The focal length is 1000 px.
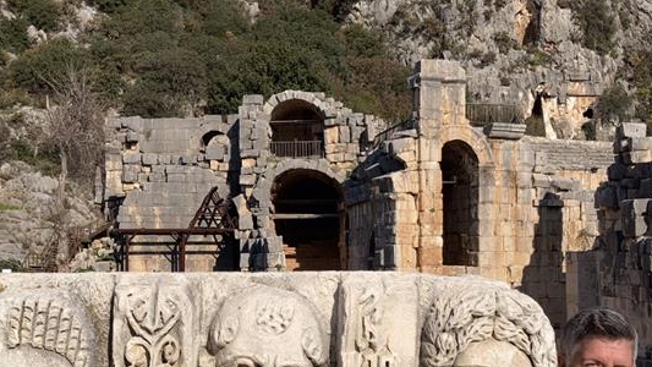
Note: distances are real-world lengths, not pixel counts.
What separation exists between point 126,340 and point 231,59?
145 feet

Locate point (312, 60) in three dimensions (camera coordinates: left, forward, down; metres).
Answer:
(0.60, 44.08, -5.38)

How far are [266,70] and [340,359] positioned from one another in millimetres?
38573

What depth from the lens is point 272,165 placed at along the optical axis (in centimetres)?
2658

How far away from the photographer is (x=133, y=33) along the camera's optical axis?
51.2m

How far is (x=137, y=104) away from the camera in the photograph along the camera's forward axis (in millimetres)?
44742

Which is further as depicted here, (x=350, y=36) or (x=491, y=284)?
(x=350, y=36)

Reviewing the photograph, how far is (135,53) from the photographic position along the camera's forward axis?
49.0 metres

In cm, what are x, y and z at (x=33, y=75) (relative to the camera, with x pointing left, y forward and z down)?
(1360, 4622, -504)

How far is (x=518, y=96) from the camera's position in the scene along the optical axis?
39200 millimetres

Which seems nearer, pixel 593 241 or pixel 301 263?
pixel 593 241

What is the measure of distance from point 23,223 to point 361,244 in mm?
17652

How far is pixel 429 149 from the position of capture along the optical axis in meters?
19.1

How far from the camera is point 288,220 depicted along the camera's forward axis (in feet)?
96.9

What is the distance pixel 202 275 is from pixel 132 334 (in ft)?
1.47

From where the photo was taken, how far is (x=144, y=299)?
4.31 meters

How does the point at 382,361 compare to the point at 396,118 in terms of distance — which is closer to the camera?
the point at 382,361

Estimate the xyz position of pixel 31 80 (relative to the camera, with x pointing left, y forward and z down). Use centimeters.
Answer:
(1371, 4617, -481)

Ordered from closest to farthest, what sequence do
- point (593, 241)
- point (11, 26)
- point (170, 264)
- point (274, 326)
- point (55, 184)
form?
point (274, 326)
point (593, 241)
point (170, 264)
point (55, 184)
point (11, 26)

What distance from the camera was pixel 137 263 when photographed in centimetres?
2558

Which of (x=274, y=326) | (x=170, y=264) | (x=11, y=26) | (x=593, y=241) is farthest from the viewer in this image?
(x=11, y=26)

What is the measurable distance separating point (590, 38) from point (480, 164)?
33964mm

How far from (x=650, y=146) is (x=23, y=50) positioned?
40.3 m
